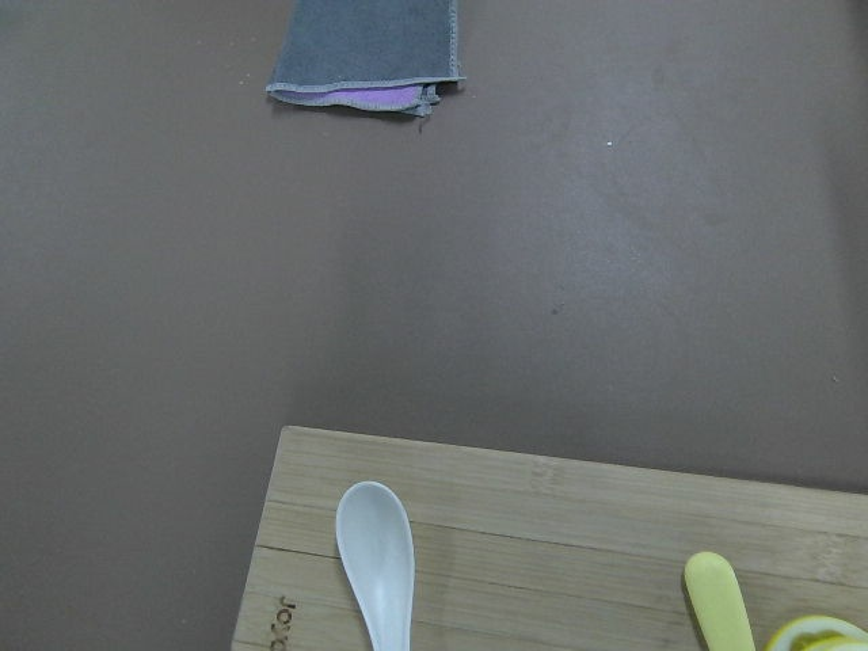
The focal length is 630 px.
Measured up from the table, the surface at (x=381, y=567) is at 28 mm.
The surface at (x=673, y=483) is 17 mm above the table.
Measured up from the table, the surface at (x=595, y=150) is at 0 mm.
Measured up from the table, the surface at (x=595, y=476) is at 17 mm.
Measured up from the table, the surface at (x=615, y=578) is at 18 mm.
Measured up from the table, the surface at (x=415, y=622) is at 17 mm.
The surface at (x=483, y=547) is 17 mm above the table.
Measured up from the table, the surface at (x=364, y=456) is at 16 mm.
